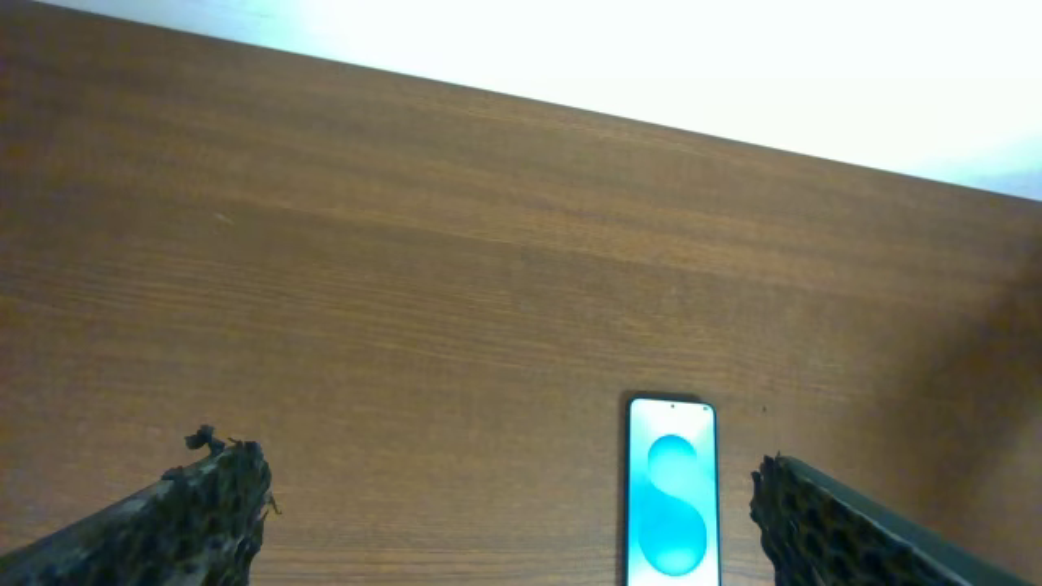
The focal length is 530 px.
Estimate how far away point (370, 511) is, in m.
0.377
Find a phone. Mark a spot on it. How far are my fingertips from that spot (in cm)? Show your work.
Where the fingertips would meet: at (516, 481), depth ~ 9.5 cm
Phone: at (671, 555), depth ~ 40.1 cm
Forward = object depth - fingertip depth = 40.1 - 9.5 = 30.6 cm
Right of the fingertips ~ 11.5 cm
Down from the fingertips ~ 16.6 cm
Total distance = sqrt(forward**2 + right**2 + down**2) = sqrt(30.6**2 + 11.5**2 + 16.6**2) = 36.7 cm
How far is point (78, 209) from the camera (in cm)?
39.8
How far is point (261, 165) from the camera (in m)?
0.436
